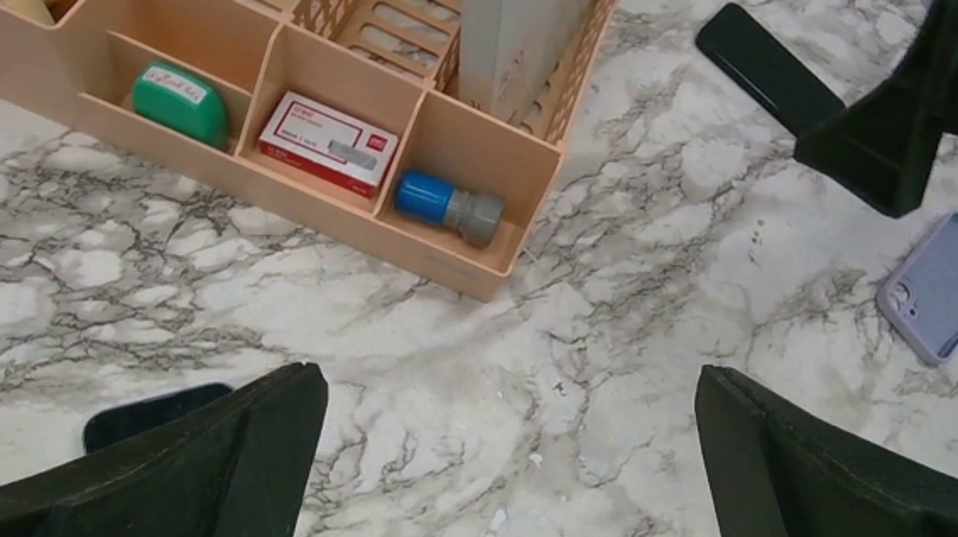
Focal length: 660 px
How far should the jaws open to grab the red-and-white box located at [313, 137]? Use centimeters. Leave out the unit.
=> 4.0
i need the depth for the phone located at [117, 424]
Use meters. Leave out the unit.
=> 0.320
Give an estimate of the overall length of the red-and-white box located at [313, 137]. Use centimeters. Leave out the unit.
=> 7.0
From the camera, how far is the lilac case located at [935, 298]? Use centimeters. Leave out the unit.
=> 55.1
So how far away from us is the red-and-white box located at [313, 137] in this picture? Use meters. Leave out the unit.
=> 0.373
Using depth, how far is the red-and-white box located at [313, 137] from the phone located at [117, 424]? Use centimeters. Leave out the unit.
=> 18.0
